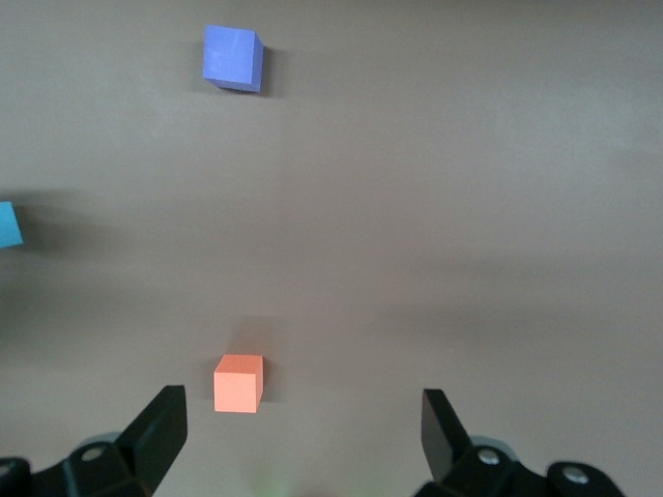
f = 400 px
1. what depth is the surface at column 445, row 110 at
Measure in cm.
55.3
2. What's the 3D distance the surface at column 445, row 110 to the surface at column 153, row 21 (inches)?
16.1
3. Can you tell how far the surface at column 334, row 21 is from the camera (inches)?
20.8
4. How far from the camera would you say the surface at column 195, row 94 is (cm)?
54.6
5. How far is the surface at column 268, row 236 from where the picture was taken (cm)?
58.8
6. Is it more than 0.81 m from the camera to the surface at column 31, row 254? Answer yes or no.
No.
